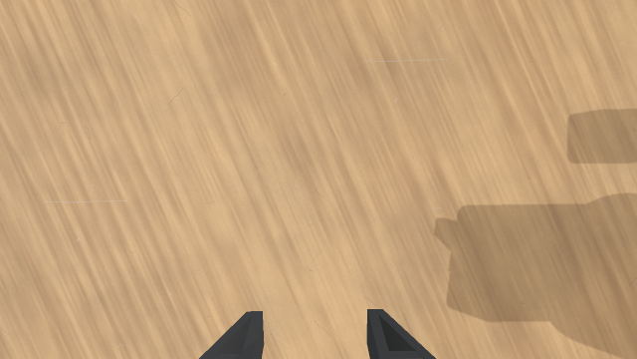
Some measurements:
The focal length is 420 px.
Distance from the claw tips to the surface at (32, 334) is estimated at 0.24 m.
Distance from the claw tips to the surface at (119, 75) is estimated at 0.21 m.
Distance from the claw tips to the surface at (110, 248) is estimated at 0.20 m.
